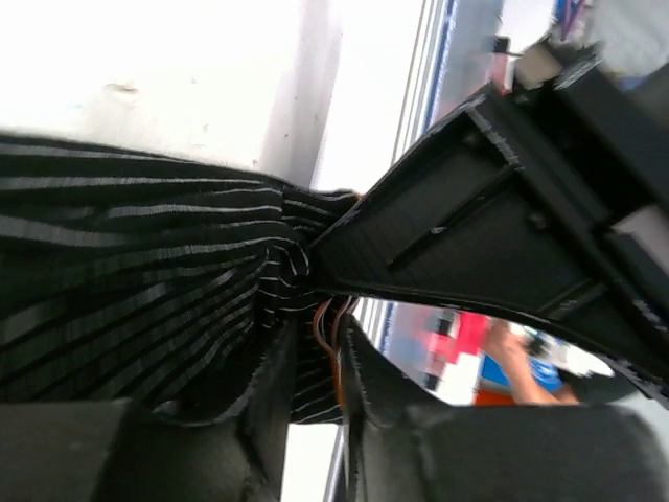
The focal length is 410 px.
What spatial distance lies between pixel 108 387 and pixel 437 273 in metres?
0.09

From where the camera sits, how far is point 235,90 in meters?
0.11

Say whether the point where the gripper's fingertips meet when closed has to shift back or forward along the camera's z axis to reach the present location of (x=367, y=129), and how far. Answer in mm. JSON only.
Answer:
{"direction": "forward", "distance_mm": 73}

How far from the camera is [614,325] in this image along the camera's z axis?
0.10 m

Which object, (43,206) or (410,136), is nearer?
(43,206)

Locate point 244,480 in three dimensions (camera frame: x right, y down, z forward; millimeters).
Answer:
(-17, 40, 71)

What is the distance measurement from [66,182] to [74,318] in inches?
0.92

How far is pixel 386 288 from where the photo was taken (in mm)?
133

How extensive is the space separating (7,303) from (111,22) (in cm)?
5.3

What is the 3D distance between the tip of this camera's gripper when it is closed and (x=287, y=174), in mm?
55

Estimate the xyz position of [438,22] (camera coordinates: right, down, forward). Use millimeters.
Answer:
(77, -184, 320)

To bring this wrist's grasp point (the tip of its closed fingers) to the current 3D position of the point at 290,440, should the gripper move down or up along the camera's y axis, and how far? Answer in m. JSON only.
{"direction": "down", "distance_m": 0.069}

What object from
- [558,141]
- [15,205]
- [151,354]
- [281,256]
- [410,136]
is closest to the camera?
[15,205]

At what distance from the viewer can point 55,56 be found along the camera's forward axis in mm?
67

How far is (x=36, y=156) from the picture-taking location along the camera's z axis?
0.211 ft

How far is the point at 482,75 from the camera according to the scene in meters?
0.68

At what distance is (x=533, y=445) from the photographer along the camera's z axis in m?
0.03

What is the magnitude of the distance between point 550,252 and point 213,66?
0.10m

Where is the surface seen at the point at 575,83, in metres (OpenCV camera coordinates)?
(0.055, -0.041, 0.095)

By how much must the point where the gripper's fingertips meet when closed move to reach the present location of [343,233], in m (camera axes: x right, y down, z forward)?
(0.009, -0.032, -0.007)

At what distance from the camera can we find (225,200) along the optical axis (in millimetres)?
107

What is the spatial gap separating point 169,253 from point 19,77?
4.0 cm

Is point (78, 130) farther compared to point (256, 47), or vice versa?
point (256, 47)

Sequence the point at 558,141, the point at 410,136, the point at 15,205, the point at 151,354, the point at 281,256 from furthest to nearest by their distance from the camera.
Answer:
the point at 410,136 > the point at 281,256 > the point at 558,141 > the point at 151,354 > the point at 15,205

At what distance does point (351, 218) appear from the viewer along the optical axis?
141 millimetres

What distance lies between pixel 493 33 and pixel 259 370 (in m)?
0.81

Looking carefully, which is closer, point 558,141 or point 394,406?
point 394,406
